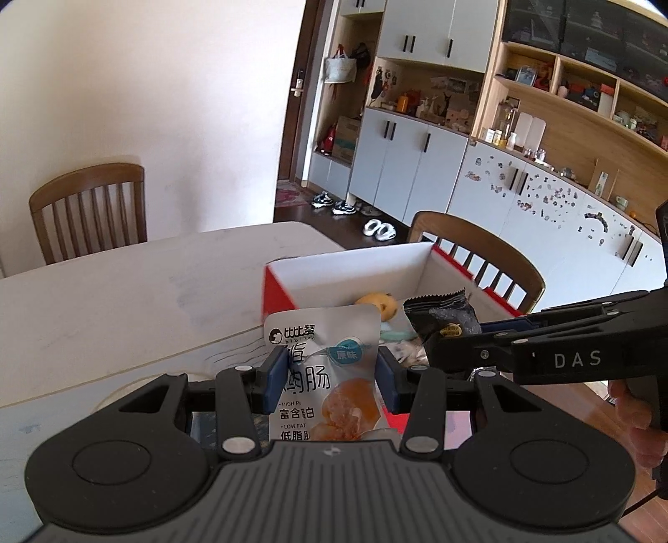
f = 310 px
**Question:** The surface at <522, 159> is how far from the camera?
**Answer:** 60.4 inches.

**Question:** Distance of the surface at <547, 248> from the lens?
**Answer:** 60.3 inches.

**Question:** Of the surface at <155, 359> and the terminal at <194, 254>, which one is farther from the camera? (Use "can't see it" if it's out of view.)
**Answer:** can't see it

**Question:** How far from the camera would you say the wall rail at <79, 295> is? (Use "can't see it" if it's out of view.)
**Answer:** can't see it

